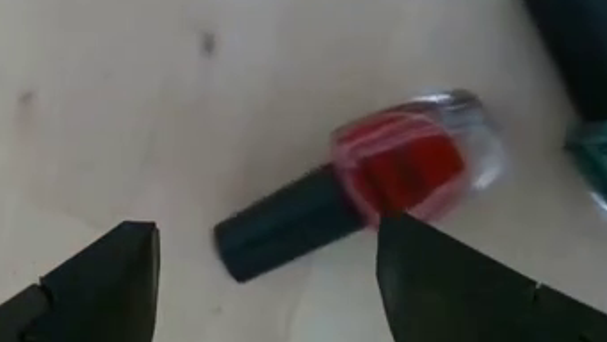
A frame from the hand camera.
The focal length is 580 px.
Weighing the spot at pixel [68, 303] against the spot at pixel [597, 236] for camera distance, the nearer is the spot at pixel [68, 303].
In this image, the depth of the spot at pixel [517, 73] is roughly 13 cm.
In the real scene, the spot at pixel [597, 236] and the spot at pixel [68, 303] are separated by 11 cm, point to point.
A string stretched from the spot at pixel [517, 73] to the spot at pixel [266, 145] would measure 6 cm.
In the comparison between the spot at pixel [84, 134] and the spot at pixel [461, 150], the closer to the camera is the spot at pixel [461, 150].
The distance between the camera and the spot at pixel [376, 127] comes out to 12 cm.
